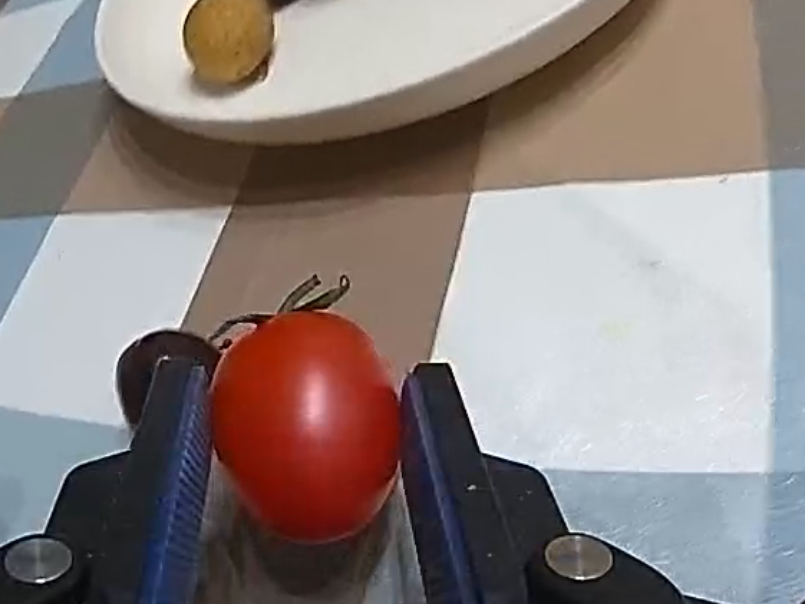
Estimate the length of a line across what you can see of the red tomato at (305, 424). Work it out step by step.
True size ~ 3.4 cm
Edge pixels: (305, 312), (305, 541)
Apparent size = 541 - 312 = 229 px
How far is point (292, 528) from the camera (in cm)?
11.9
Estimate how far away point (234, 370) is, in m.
0.13
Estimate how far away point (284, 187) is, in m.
0.23
